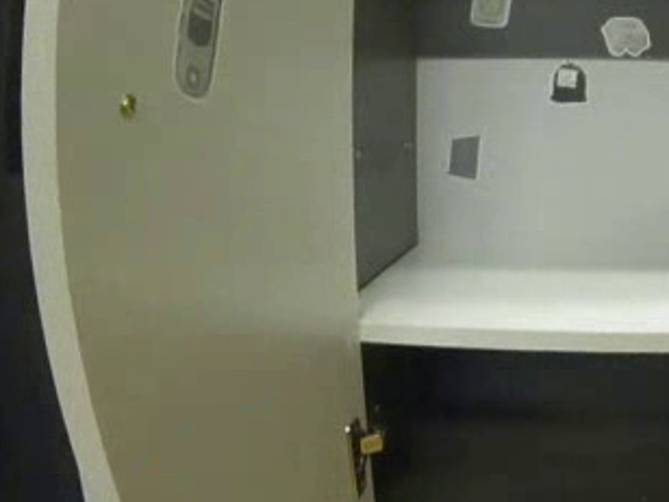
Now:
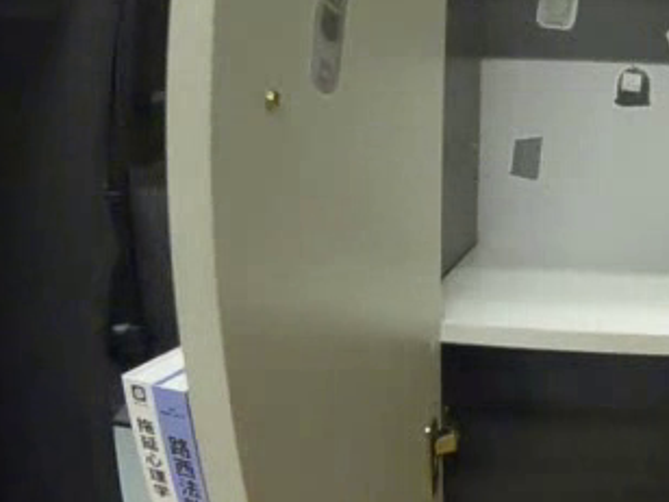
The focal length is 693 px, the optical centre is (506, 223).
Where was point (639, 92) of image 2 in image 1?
[575, 88]
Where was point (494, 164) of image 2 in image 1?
[431, 163]
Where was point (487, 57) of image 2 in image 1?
[422, 57]
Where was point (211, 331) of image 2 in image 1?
[69, 333]
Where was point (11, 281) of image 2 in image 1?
out of view
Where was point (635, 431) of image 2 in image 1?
[579, 429]
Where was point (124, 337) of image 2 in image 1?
hidden
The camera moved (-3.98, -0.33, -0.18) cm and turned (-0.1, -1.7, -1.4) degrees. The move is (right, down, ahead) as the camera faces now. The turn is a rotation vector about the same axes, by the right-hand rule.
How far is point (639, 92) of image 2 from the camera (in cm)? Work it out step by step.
In image 1: (575, 88)
Lens distortion: too large to triangulate
Depth by eye ≈ 64.9 cm
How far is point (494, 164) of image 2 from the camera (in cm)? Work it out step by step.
In image 1: (431, 163)
Lens distortion: too large to triangulate
Depth by eye ≈ 67.5 cm
